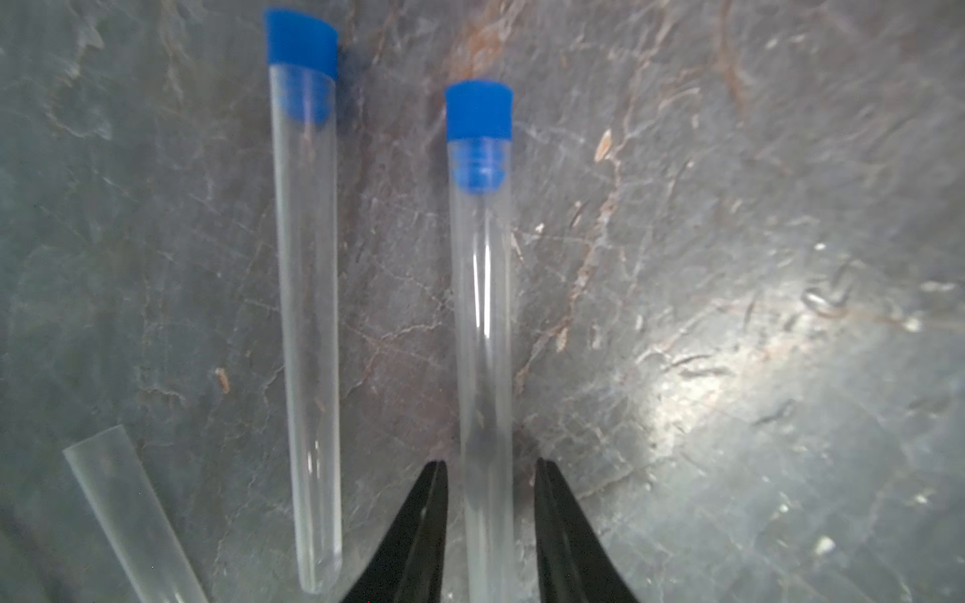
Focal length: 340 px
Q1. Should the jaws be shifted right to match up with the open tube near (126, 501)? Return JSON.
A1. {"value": false}

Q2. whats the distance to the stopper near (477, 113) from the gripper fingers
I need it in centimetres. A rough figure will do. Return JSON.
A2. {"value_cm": 9}

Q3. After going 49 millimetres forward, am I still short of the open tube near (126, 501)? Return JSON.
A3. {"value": false}

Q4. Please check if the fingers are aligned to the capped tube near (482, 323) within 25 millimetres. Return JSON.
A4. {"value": false}

